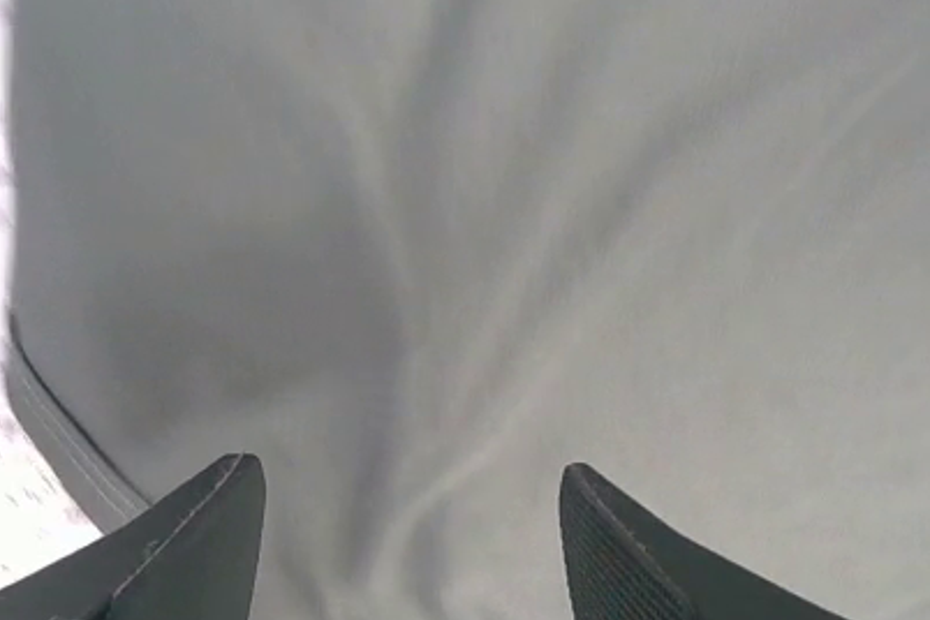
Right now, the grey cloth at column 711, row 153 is 110mm from the gripper tips.
